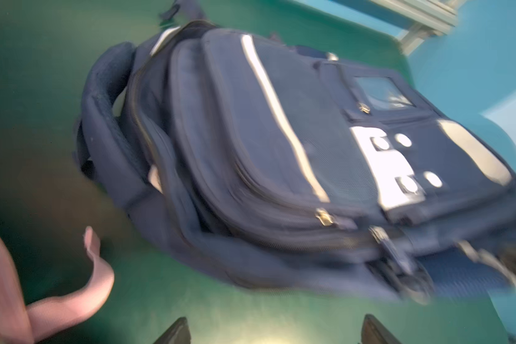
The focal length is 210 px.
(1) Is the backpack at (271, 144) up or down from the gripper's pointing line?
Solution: up
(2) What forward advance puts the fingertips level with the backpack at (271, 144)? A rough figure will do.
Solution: 10 centimetres
